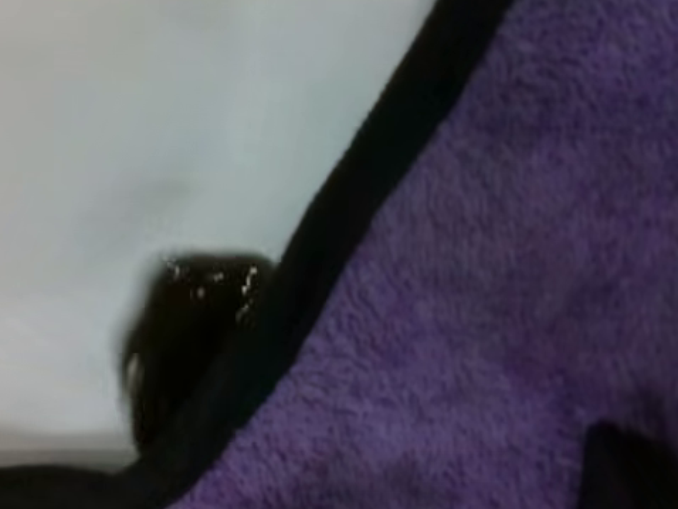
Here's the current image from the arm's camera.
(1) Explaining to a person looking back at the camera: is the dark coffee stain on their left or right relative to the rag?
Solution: right
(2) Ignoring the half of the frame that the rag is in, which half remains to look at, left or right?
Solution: left
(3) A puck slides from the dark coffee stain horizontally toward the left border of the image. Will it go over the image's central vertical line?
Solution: no
